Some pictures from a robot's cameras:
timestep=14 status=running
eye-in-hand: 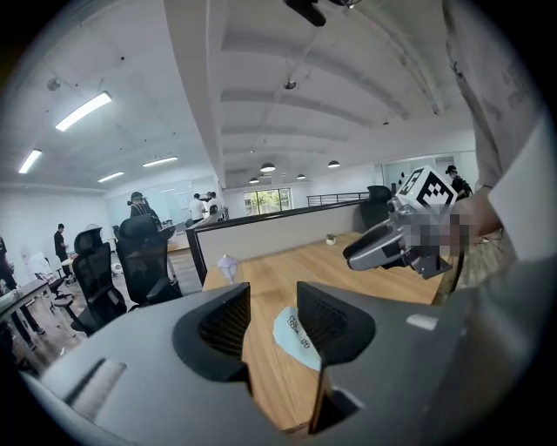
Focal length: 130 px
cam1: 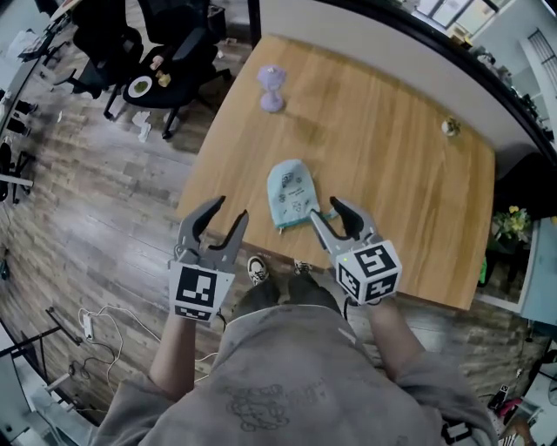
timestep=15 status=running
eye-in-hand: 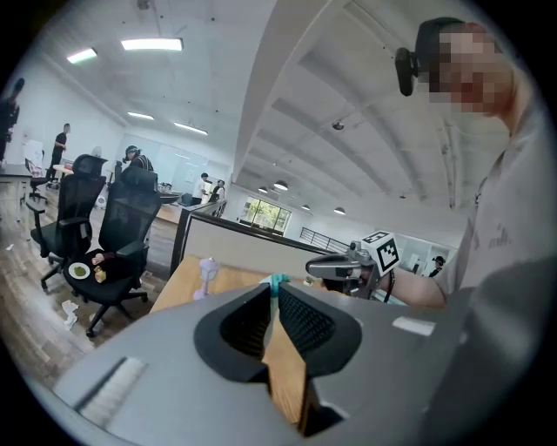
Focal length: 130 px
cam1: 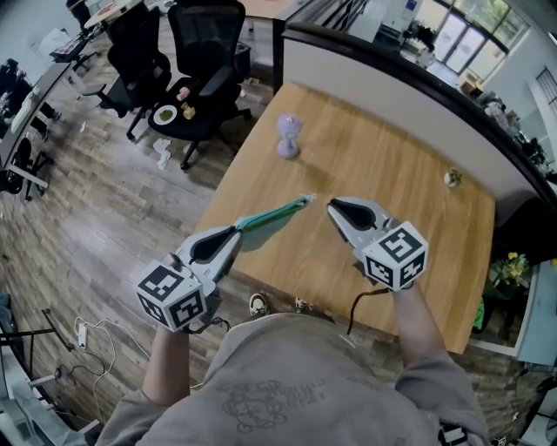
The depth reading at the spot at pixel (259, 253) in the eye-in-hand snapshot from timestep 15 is 3 ft.
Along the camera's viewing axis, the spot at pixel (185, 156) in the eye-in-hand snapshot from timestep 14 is 14 ft out.
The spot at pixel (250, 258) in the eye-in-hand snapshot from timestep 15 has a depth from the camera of 3 ft.
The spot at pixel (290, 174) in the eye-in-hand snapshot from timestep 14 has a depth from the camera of 22 ft.
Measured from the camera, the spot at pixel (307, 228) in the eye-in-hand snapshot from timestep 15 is 23 ft away.
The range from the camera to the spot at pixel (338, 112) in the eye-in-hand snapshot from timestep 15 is 8 ft.
